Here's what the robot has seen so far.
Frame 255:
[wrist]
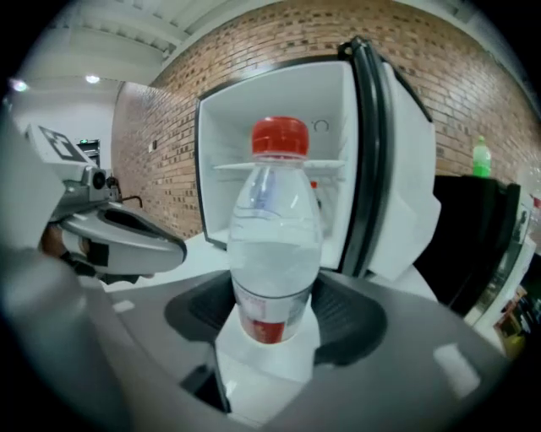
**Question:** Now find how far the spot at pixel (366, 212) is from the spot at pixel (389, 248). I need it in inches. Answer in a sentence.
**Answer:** It comes to 3.0 inches.

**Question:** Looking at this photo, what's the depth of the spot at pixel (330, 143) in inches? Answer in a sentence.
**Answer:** The depth is 14.0 inches.

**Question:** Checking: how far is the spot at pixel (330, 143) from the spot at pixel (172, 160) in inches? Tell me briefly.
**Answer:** Approximately 50.2 inches.

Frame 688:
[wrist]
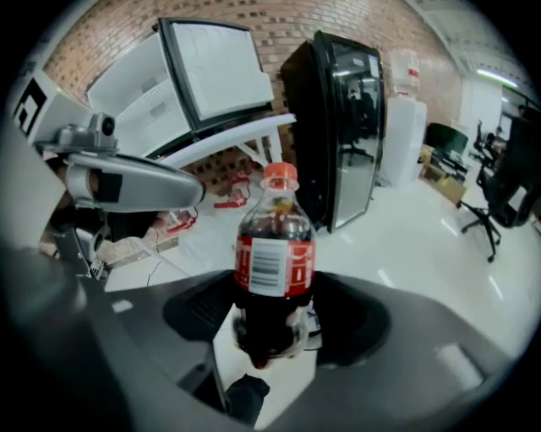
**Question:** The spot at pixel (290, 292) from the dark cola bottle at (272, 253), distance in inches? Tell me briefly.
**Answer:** About 1.1 inches.

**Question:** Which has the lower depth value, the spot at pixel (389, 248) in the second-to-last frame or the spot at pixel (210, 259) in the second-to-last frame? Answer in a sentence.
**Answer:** The spot at pixel (389, 248) in the second-to-last frame is nearer the lens.

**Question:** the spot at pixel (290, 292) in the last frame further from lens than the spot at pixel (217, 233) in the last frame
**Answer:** Nope

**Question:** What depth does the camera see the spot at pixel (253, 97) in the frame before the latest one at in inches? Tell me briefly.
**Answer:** Roughly 10.6 inches.

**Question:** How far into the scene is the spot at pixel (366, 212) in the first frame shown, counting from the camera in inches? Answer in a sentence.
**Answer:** The camera is 6.5 inches from the spot at pixel (366, 212) in the first frame shown.

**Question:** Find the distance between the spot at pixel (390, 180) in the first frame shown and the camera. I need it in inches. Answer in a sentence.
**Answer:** It's 5.6 inches away.

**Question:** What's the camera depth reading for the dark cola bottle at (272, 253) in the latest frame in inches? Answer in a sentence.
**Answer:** That's 2.7 inches.

